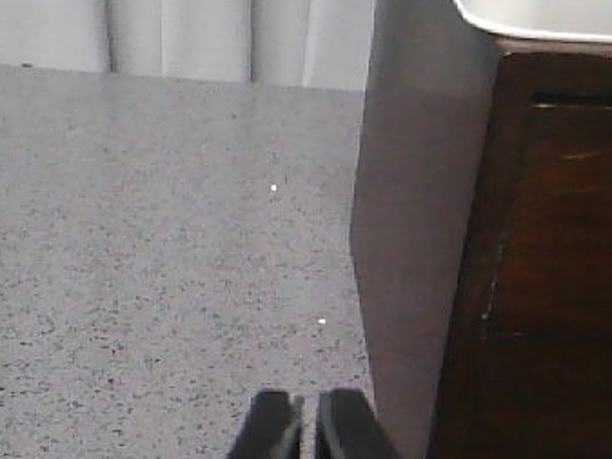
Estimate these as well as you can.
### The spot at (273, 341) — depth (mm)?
464 millimetres

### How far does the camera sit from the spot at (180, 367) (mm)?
442 millimetres

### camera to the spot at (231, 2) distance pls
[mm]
729 millimetres

